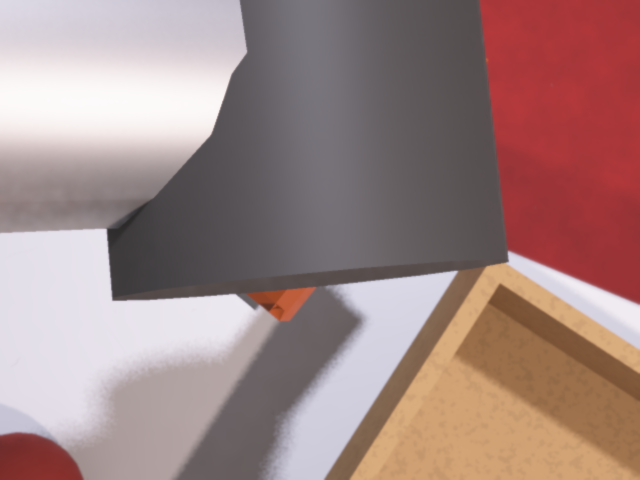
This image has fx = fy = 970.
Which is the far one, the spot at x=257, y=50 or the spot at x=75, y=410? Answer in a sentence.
Depth comparison of the spot at x=257, y=50 and the spot at x=75, y=410: the farther is the spot at x=75, y=410.
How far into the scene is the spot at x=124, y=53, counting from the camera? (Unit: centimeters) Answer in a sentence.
Looking through the camera, the spot at x=124, y=53 is about 16.3 cm away.
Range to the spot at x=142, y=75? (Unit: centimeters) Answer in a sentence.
The range from the camera to the spot at x=142, y=75 is 16.5 cm.
